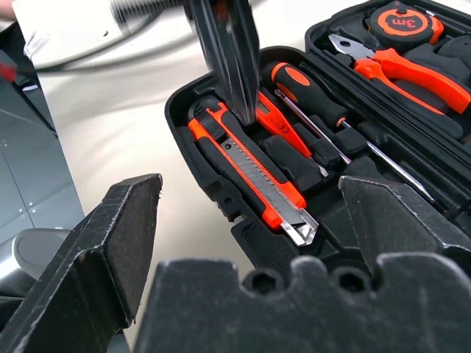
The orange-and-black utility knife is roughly 3.1 centimeters across.
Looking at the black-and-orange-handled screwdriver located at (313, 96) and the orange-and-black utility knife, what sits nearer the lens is the orange-and-black utility knife.
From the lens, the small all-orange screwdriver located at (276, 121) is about 23.0 centimeters away.
